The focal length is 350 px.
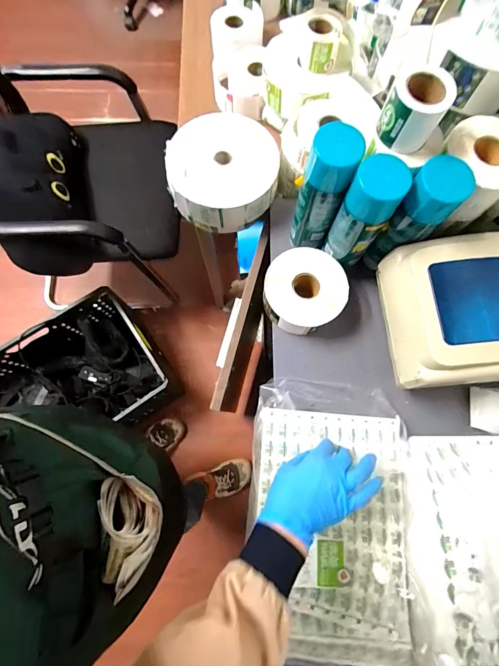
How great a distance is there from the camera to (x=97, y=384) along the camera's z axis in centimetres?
125.7

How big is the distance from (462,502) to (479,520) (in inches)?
1.03

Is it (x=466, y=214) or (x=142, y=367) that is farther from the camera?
(x=142, y=367)

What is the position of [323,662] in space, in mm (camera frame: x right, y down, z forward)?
(98, 429, 473)

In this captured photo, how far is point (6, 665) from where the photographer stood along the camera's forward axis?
8.75 inches

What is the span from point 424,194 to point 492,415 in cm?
37.2

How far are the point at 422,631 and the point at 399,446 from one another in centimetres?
22.3

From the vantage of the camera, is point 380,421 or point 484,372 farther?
point 380,421

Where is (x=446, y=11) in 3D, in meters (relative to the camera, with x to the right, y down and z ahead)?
(0.256, -0.417, 0.422)

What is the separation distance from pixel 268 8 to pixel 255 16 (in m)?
0.049

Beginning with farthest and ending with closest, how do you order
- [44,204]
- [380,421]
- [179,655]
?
1. [44,204]
2. [380,421]
3. [179,655]

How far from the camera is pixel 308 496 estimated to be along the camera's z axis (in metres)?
0.403

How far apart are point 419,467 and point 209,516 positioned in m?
0.889

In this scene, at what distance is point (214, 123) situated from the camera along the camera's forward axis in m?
0.603

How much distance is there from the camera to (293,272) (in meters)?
0.551

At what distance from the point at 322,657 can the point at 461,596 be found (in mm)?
197

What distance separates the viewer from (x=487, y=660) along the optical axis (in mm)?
422

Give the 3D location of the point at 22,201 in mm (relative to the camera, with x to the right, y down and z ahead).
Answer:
(-598, -350, 921)

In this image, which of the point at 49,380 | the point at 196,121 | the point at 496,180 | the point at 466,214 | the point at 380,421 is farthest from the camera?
the point at 49,380

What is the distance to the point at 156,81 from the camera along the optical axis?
179.8cm

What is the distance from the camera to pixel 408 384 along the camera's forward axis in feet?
1.544

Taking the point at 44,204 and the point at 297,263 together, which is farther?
the point at 44,204

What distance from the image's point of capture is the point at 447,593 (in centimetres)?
44.8
